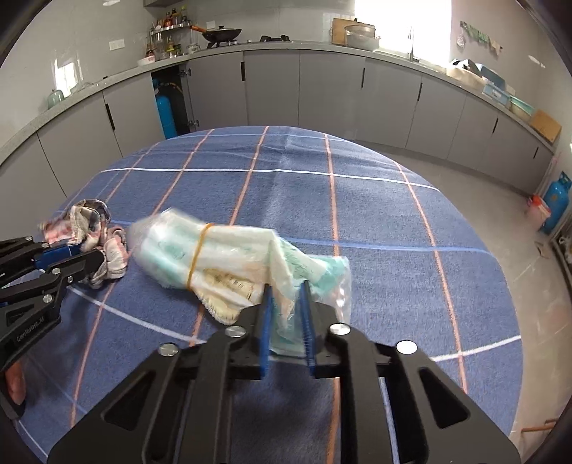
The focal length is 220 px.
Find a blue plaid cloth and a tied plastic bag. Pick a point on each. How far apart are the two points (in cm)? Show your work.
Blue plaid cloth: pixel (428, 282), depth: about 14.1 cm
Tied plastic bag: pixel (237, 260), depth: about 12.6 cm
Difference across the image: about 14.1 cm
Depth difference = 14.1 - 12.6 = 1.5 cm
Straight-line distance = sqrt(difference across the image^2 + depth difference^2) = sqrt(14.1^2 + 1.5^2) = 14.2 cm
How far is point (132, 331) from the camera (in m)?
0.12
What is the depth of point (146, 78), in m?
0.85
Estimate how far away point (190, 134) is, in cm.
31.6
